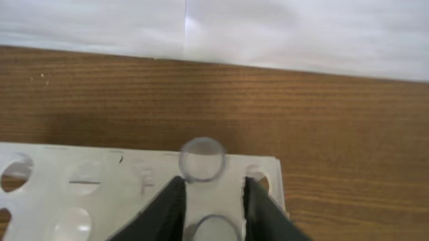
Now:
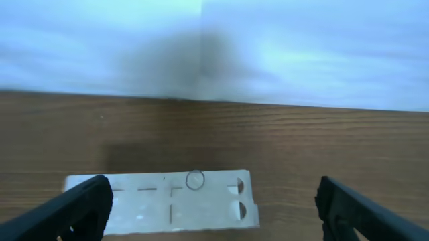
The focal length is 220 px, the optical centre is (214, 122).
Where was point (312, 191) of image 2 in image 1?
[343, 180]
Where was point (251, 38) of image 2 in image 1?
out of view
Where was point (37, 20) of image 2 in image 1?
out of view
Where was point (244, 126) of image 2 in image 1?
[246, 94]
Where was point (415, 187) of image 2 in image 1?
out of view
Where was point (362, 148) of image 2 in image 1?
[399, 125]
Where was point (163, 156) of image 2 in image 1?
[132, 131]
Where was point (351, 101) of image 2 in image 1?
[383, 65]
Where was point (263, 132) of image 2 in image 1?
[271, 102]
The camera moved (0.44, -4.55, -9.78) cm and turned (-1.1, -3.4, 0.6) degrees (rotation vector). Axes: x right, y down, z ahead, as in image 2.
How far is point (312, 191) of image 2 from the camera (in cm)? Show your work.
Match in image 1: (343, 180)
Lens distortion: small
Corrected for the turn = (343, 180) rotated by (1.1, 3.4, -0.6) degrees = (361, 176)
Disparity in x = 361 - 312 = 49 px
Pixels from centre = 361 - 214 = 147 px
Depth = (focal length * move right - pixels from centre * move ahead) / disparity = (220 * 0.44 - 147 * (-9.78)) / 49 = (96.8 - (-1437.66)) / 49 = 1534.46 / 49 = 31.3 cm
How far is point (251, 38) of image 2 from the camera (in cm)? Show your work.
Match in image 1: out of view, so can't triangulate
Depth: about 25.2 cm
